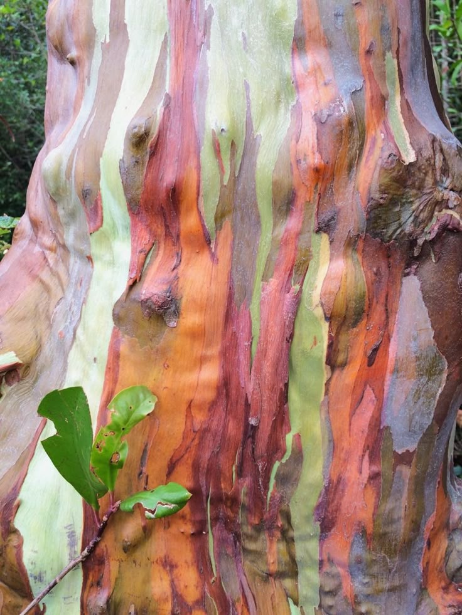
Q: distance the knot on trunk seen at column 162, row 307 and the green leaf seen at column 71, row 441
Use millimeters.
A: 163
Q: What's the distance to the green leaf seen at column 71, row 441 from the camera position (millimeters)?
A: 831
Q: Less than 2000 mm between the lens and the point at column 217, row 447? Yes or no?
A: yes
